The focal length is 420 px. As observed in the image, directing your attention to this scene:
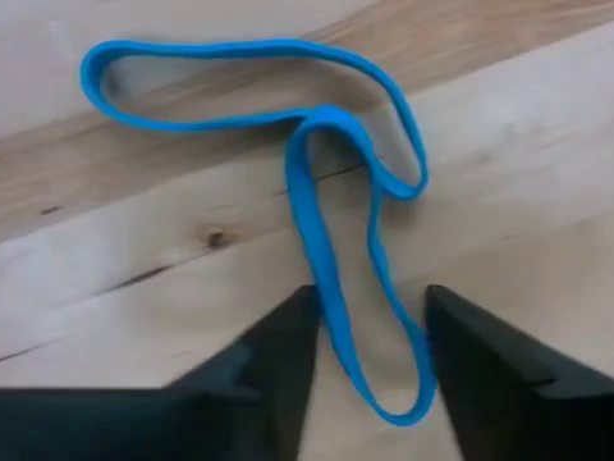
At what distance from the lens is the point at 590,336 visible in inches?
4.19

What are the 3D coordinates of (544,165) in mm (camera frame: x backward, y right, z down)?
(-94, 56, -15)

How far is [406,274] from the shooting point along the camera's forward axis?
4.02 inches

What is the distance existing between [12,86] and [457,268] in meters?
0.109

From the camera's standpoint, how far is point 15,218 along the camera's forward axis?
10.2 centimetres

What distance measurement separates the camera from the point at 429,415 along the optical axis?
11.5 cm

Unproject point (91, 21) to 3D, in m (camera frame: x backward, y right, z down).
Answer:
(-0.089, -0.044, -0.043)

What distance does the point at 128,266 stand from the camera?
10.5 cm

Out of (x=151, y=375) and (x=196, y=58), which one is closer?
(x=196, y=58)

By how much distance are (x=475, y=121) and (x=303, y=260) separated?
5.1cm

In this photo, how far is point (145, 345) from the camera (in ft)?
0.364

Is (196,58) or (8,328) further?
(8,328)

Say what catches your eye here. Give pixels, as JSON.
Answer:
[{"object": "blue rubber band", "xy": [311, 192]}]

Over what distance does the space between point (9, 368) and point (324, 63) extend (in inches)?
4.42

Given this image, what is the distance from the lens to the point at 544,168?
94 millimetres

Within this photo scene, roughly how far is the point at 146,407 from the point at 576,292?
0.353 ft

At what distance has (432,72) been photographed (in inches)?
3.49
